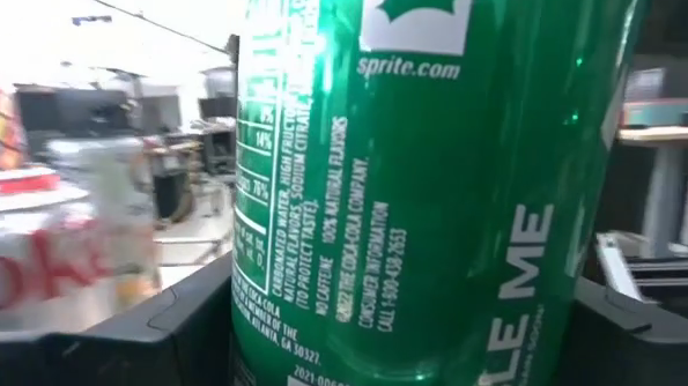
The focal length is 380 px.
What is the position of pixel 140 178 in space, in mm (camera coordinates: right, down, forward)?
(-154, -11, 280)

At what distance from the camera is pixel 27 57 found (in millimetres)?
3775

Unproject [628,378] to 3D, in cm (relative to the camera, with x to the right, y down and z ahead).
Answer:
(4.5, 3.0, 5.9)

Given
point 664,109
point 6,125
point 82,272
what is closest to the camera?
point 82,272

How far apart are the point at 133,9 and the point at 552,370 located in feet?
15.882

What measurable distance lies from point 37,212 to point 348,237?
22.4cm

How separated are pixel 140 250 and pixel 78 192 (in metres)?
0.065

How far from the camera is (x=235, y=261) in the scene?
72mm

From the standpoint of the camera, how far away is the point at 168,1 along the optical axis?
396.0cm

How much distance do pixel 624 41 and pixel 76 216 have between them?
0.843ft

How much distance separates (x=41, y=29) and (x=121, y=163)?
4843 mm

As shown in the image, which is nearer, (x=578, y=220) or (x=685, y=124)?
(x=578, y=220)

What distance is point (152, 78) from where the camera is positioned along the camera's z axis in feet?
13.836

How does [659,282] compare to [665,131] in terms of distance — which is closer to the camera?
[659,282]

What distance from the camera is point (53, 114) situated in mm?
3606

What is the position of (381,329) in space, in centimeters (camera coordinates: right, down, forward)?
(0.6, 2.1, 5.7)

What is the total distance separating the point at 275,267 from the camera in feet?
0.202

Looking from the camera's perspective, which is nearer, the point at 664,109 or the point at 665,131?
the point at 665,131

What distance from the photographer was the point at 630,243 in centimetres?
274.3

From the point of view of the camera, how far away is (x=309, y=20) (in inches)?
2.09

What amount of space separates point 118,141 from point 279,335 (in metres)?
0.264

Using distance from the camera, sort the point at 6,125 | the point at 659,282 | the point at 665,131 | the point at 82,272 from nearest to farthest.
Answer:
the point at 82,272 < the point at 659,282 < the point at 665,131 < the point at 6,125

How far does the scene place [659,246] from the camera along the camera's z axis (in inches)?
79.12
